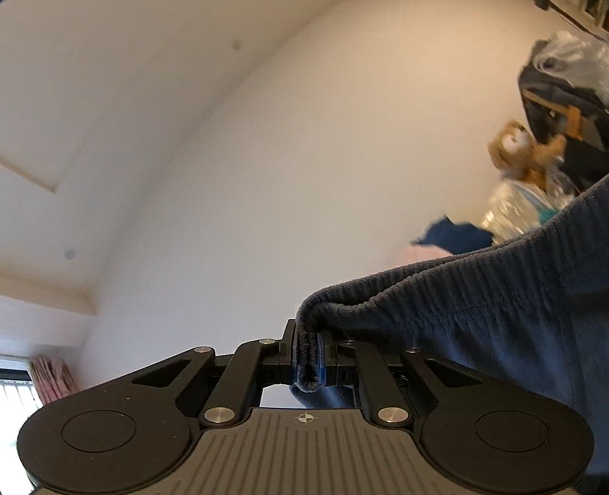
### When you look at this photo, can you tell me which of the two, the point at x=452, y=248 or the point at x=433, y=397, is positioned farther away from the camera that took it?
the point at x=452, y=248

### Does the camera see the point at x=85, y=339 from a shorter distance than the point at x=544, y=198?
no

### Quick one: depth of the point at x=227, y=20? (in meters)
about 1.26 metres

